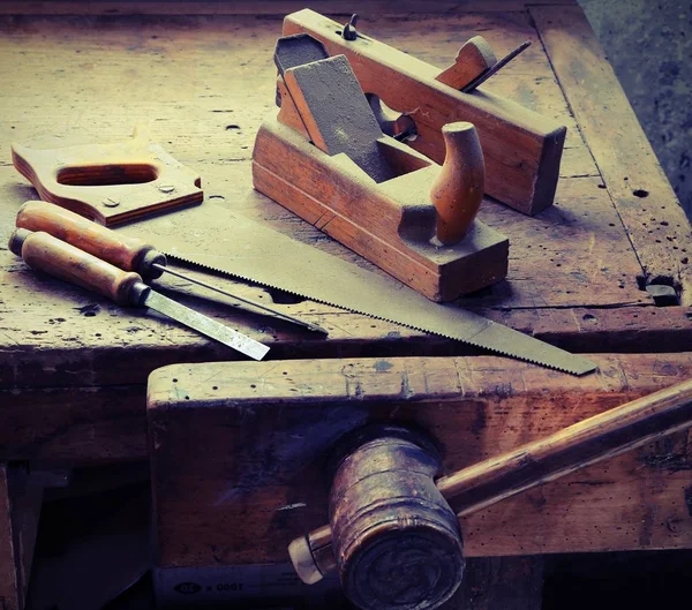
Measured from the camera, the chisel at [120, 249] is 1.29 meters away.
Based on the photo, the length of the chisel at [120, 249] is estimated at 0.27 meters.
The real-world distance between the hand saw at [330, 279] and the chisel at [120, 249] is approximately 0.17 meters.
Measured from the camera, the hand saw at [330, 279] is 1.32 meters away.
